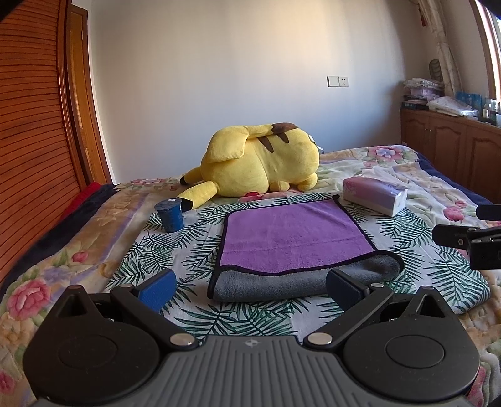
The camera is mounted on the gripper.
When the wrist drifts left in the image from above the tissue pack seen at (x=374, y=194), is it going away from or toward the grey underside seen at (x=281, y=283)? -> toward
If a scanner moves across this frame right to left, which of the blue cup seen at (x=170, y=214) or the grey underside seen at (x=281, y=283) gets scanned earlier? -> the grey underside
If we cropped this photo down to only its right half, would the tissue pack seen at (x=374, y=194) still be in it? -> yes
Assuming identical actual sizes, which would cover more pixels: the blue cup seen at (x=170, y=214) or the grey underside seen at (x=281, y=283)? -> the grey underside
